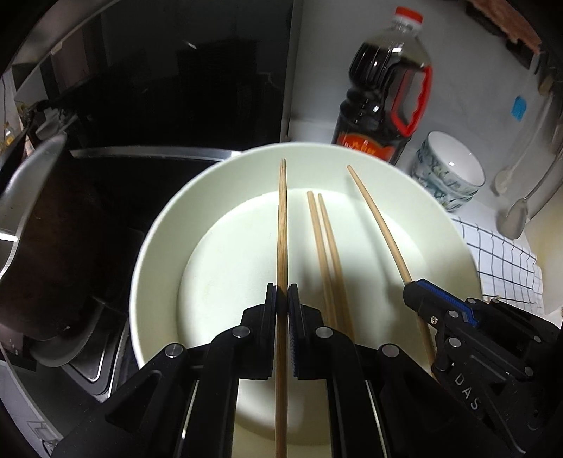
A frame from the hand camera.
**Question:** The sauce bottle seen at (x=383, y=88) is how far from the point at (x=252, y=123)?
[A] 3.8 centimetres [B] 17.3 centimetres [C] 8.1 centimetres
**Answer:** B

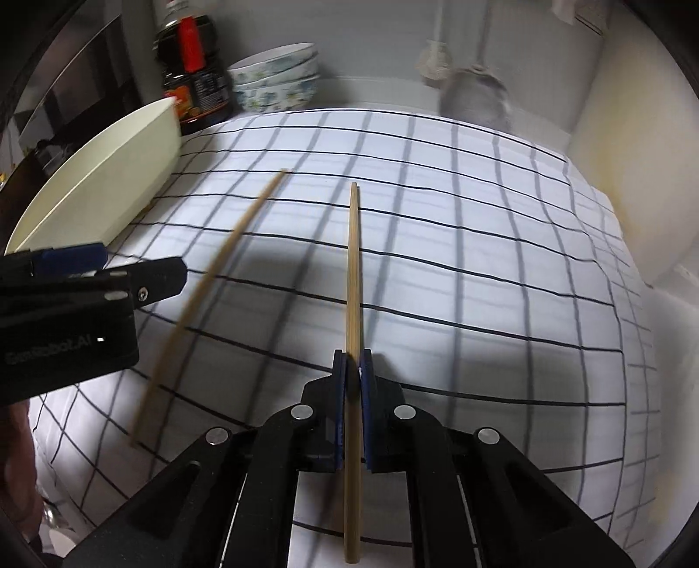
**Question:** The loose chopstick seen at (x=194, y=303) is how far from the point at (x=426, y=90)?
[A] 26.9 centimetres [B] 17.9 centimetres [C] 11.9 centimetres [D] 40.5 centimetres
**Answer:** D

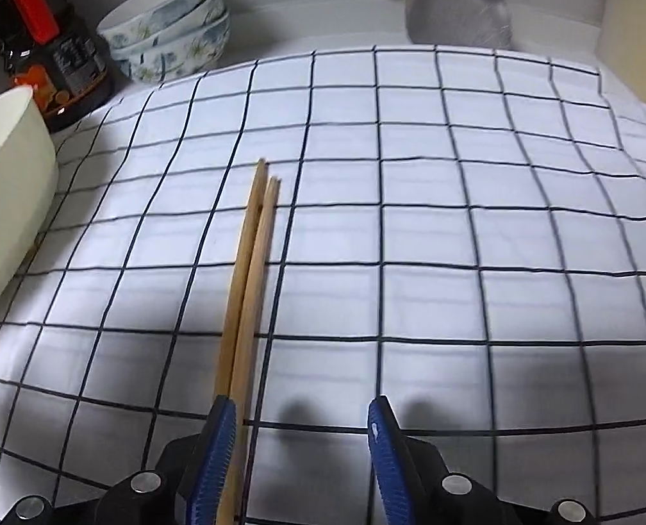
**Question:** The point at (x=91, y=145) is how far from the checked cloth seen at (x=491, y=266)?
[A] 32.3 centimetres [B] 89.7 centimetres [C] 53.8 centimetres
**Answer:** A

